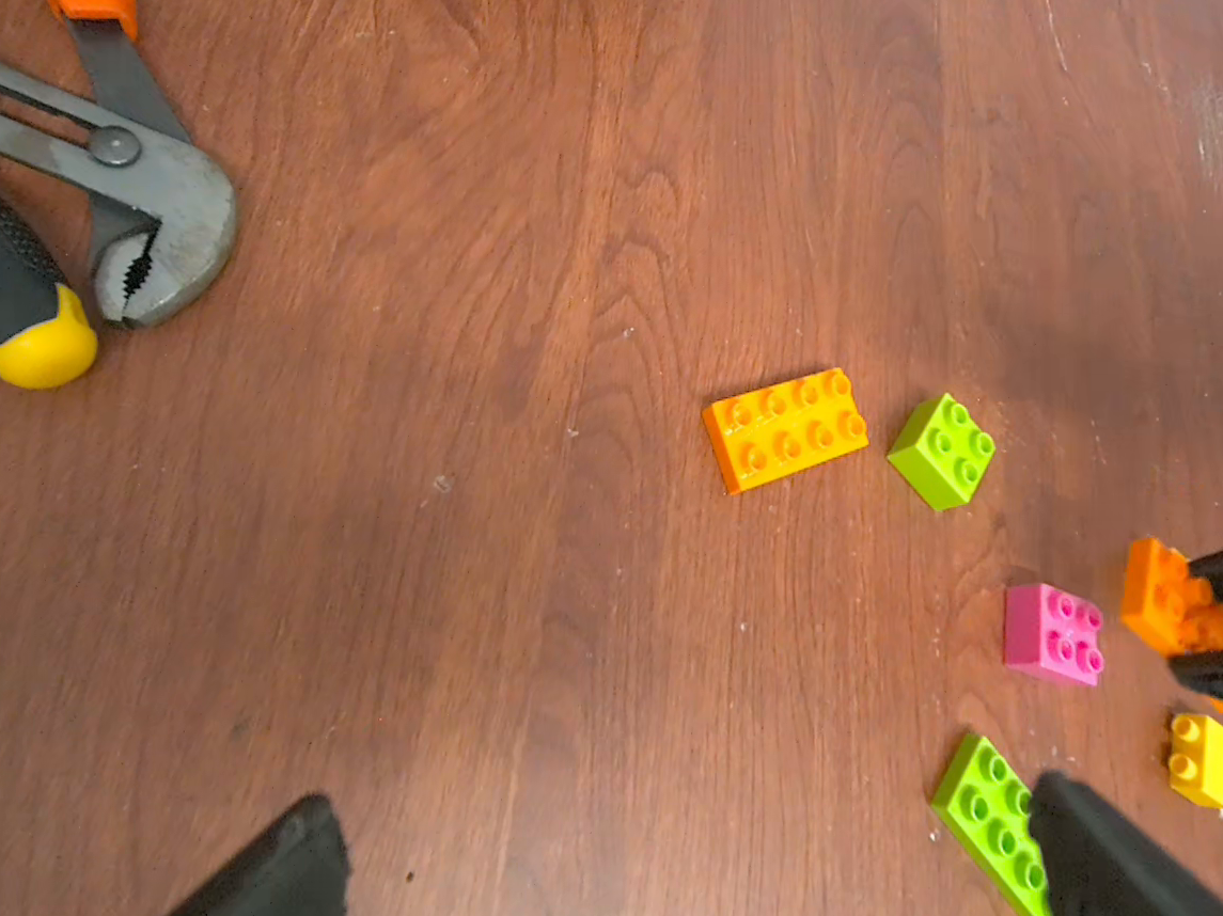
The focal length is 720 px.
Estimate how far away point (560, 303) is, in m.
0.259
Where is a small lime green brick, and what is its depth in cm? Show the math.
Location: (939, 453)
Endpoints: (911, 416), (975, 489)
Apparent span = √((975 - 911)² + (489 - 416)²) = 97 px
Actual span ≈ 3.8 cm
Depth = focal length · actual span / apparent span = 720 · 3.8 / 97 = 28.2 cm
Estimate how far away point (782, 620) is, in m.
0.262
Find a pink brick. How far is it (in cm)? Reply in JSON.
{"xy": [1052, 621], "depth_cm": 30.3}
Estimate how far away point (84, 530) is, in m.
0.185
